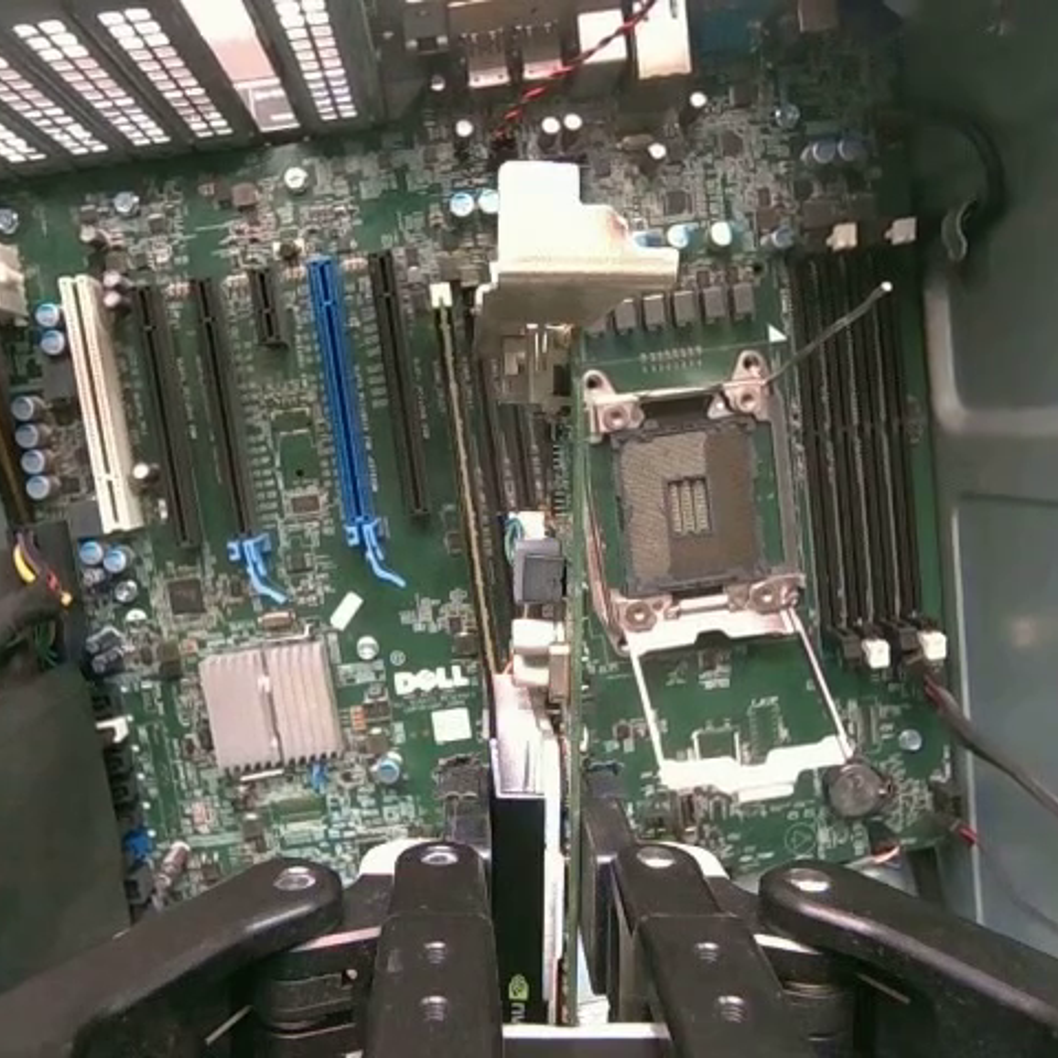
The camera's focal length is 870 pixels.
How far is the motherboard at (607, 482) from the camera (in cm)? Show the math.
Actual size ≈ 30.4 cm
Edges: (80, 562), (925, 434)
Size in pixels = √((925 - 80)² + (562 - 434)²) = 855 px
Distance = focal length · actual size / size in pixels = 870 · 30.4 / 855 = 30.9 cm
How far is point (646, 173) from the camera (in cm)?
29.8
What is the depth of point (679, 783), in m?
0.27
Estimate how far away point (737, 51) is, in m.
0.29
